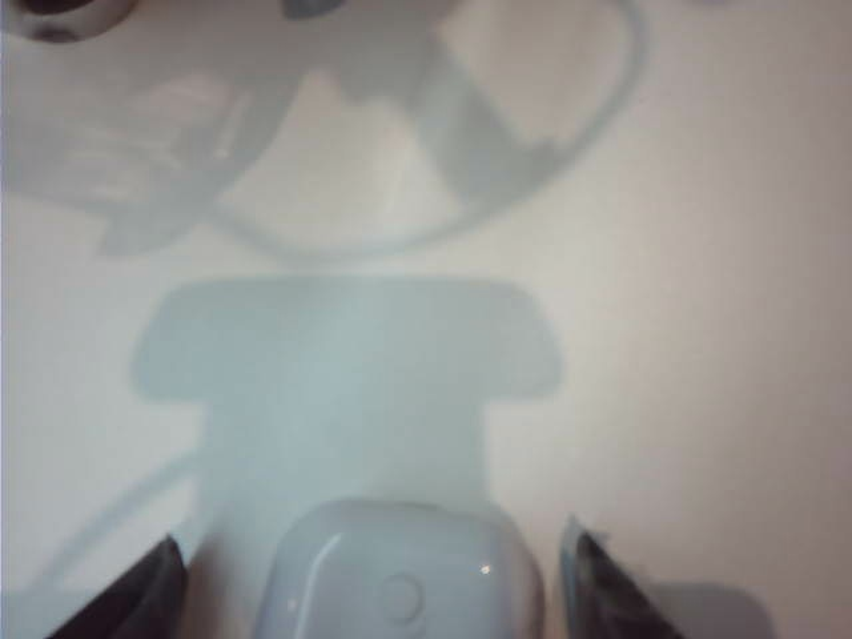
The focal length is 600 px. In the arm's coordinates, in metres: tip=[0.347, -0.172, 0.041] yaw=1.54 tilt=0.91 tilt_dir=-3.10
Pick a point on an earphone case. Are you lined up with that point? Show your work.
Earphone case: at (406, 575)
Going straight down, the gripper lands at: (378, 563)
Error right in the picture: about 0.005 m
Error up in the picture: about -0.002 m
Picture right, in the arm's axes = (cos(yaw), sin(yaw)) = (cos(1.54), sin(1.54)) = (0.031, 1.000)
Picture up, in the arm's axes = (-sin(yaw), cos(yaw)) = (-1.000, 0.031)
Move = error right * picture right + error up * picture up = 0.005 * (0.031, 1.000) + (-0.002) * (-1.000, 0.031) = (0.002, 0.005) m
Target = tip + move = (0.347, -0.172) + (0.002, 0.005) = (0.349, -0.167) m
Distance to move = sqrt(0.002^2 + 0.005^2) = 0.005 m
Lined up (within 0.02 m)? 0.005 < 0.02, so yes
